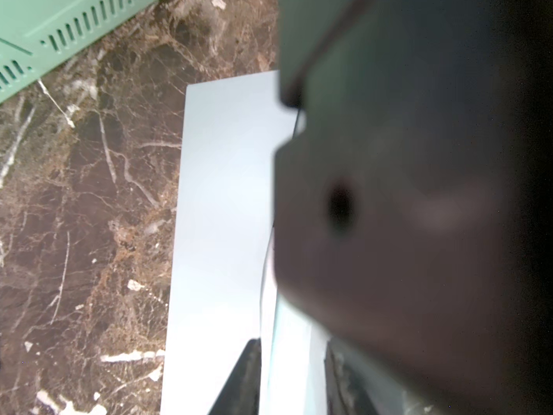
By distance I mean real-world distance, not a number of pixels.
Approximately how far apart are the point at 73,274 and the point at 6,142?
92 millimetres

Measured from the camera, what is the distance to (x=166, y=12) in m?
0.155

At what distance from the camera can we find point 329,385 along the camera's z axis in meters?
0.076

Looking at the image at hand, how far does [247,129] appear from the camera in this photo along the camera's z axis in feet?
0.512

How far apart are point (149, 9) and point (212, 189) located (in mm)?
106

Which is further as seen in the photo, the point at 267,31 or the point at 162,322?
the point at 162,322

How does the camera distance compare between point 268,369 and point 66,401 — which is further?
point 66,401

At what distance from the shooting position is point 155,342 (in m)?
0.185

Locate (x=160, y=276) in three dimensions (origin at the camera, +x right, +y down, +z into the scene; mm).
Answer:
(-75, 42, 178)

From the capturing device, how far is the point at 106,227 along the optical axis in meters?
0.179

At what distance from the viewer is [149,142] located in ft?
0.548

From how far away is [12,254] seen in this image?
19.2cm

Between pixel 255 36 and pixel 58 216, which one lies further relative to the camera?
pixel 58 216

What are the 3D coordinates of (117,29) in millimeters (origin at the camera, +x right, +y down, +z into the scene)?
(-95, -101, 161)

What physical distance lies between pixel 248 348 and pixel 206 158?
109 mm

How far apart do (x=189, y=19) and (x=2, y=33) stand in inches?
3.63

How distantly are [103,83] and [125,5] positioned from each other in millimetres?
44

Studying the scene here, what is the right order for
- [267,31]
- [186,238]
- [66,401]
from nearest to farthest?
[267,31] → [186,238] → [66,401]

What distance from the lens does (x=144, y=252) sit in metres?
0.177

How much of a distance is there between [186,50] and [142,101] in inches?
1.58

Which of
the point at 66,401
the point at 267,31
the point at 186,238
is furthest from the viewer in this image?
the point at 66,401

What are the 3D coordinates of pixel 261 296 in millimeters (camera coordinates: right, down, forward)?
(-9, 52, 166)

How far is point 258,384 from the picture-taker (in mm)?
84
